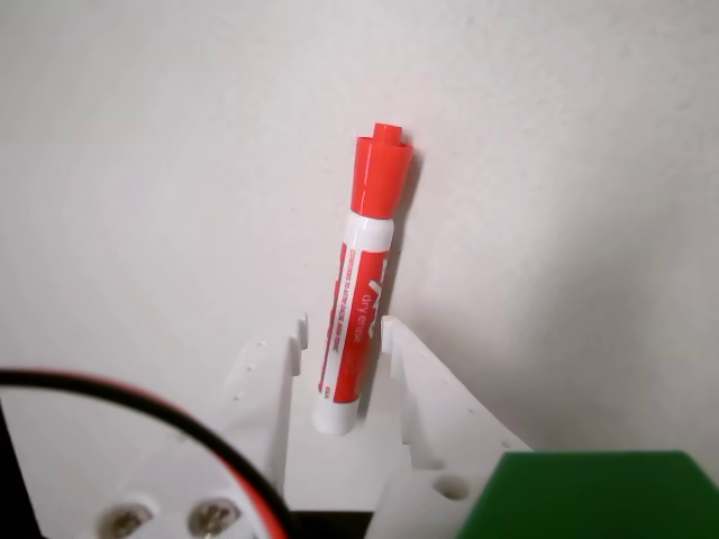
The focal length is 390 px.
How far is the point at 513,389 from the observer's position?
0.154m

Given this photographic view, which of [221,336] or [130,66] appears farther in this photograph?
[221,336]

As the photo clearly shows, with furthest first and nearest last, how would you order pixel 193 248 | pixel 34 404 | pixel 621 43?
pixel 34 404, pixel 193 248, pixel 621 43

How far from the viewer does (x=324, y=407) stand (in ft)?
0.519

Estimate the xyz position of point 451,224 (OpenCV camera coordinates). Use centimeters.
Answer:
(3.3, -1.8, 13.8)

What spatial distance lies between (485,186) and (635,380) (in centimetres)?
8.9

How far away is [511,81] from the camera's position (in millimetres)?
119

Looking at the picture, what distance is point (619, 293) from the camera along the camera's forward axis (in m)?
0.132

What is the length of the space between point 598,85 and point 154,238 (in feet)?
0.576

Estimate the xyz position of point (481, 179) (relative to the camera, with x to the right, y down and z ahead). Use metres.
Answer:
(0.041, -0.032, 0.131)

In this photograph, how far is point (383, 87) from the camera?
0.129m

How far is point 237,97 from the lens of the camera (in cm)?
14.2

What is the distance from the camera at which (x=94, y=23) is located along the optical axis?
14.7 centimetres

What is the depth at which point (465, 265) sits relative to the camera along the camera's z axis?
0.142 metres

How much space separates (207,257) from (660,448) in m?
0.197

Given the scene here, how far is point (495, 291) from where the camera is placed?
14.3 centimetres

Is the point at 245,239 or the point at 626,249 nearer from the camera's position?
the point at 626,249

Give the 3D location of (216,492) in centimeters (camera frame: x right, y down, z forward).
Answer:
(-2.3, 3.5, 6.4)

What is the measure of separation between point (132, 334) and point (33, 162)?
0.298 feet

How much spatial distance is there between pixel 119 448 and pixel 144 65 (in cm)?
21.1

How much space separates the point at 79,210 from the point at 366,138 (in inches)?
5.65

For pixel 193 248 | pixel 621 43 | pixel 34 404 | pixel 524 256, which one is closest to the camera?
pixel 621 43

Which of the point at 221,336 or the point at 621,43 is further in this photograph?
the point at 221,336
